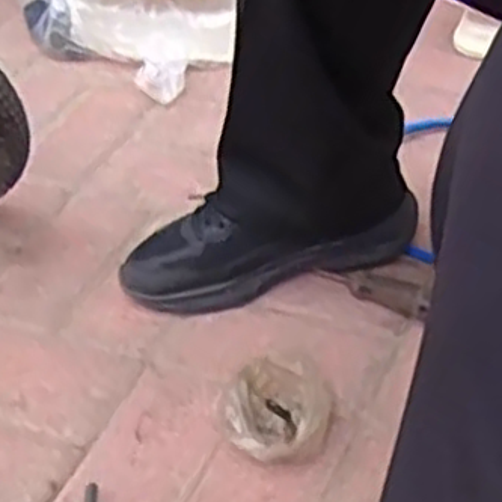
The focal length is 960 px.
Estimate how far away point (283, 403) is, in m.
0.74
